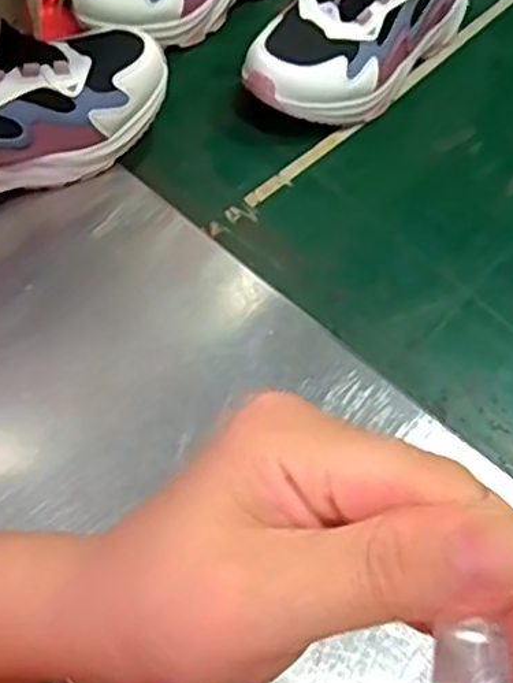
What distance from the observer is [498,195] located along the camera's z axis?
0.60m

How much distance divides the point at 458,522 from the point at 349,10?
1.705 ft

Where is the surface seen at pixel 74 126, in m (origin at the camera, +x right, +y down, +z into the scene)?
(-0.114, -0.134, 0.482)

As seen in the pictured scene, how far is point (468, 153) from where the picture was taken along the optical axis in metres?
0.63

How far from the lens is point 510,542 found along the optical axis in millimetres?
154

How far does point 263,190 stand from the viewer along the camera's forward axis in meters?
0.57

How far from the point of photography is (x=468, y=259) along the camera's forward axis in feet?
1.86

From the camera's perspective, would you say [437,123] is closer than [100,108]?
No

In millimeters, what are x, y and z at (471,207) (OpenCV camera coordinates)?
(158, -100, 594)

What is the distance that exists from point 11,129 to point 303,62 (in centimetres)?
23.5

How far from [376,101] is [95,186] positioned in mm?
242

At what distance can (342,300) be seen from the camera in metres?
0.54

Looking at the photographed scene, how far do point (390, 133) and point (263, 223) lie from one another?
0.15 m

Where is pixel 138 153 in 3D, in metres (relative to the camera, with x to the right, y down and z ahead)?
(-0.088, -0.140, 0.577)

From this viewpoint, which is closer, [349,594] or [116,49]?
[349,594]

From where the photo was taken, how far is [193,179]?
1.891 ft

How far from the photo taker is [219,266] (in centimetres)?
49.4

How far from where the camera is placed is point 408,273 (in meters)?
0.56

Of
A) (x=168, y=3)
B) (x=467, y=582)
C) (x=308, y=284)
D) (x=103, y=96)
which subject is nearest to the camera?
(x=467, y=582)

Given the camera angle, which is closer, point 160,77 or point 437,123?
point 160,77

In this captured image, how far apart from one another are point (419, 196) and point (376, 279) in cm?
8.8

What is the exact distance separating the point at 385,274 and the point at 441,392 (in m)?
0.10

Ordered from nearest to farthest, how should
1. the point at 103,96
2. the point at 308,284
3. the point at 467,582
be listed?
the point at 467,582 → the point at 103,96 → the point at 308,284
